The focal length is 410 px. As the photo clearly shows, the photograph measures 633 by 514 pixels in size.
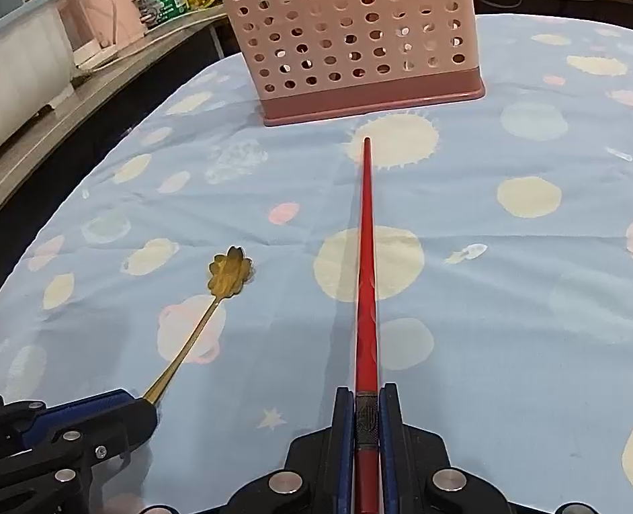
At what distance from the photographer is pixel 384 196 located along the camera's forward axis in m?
0.23

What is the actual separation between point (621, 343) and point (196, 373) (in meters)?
0.18

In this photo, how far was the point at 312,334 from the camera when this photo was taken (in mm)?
178

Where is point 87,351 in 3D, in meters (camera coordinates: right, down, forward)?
(-0.138, 0.052, 0.217)

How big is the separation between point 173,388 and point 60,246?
0.23 metres

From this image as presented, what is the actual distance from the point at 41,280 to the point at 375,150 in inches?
11.25

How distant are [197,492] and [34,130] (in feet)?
1.82

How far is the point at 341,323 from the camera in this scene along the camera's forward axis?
178 millimetres

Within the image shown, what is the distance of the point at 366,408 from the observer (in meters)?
0.12

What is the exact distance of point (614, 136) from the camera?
21.5 cm

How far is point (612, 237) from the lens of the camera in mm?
163

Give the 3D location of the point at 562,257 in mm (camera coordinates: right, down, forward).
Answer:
(110, -2, 165)

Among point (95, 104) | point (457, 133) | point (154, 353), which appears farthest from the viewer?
point (95, 104)

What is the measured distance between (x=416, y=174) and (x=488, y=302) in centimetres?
10.2

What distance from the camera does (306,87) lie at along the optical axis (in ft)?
1.03

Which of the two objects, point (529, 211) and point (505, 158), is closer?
point (529, 211)

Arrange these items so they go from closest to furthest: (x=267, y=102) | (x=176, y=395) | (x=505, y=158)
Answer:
(x=176, y=395) < (x=505, y=158) < (x=267, y=102)

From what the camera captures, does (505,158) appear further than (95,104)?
No

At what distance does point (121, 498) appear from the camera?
14.5 cm

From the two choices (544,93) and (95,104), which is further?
(95,104)

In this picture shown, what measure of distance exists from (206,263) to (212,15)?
0.66 meters

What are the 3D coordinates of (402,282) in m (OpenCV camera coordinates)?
(0.039, 0.011, 0.184)

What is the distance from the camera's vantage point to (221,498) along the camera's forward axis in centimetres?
13.6
